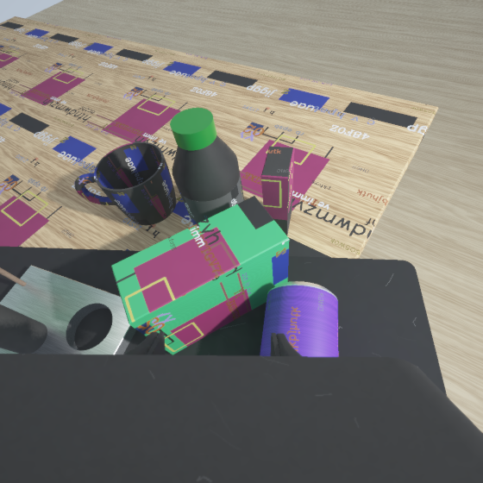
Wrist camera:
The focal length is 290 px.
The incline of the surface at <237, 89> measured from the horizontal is 0°.
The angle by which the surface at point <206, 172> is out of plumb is 28°.
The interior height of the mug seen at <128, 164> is 5.9 centimetres.
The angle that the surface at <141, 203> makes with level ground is 85°.
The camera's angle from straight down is 34°.
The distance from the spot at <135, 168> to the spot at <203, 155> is 15.7 centimetres.
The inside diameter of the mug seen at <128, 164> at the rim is 6.6 centimetres.
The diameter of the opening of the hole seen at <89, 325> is 4.1 centimetres.
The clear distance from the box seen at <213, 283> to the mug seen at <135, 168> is 8.9 centimetres.
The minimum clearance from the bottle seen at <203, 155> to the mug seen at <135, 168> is 3.5 centimetres.
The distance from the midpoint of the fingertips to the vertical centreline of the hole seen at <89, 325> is 14.3 centimetres.
